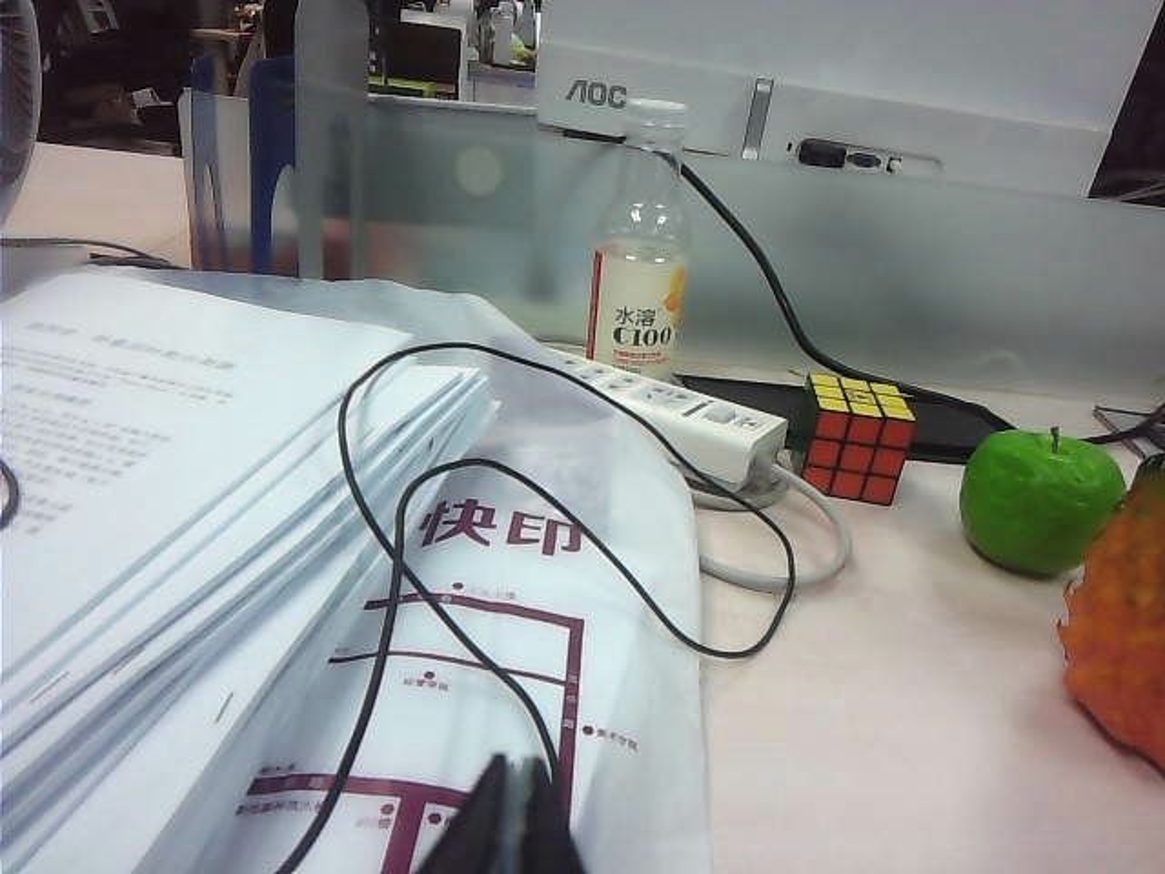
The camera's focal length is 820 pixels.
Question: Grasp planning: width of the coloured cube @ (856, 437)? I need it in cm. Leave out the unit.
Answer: 5.6

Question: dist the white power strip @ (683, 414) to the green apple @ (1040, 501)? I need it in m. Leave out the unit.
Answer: 0.192

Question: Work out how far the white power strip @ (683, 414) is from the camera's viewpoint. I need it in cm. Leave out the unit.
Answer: 48.7

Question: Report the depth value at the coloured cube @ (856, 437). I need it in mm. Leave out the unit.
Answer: 489

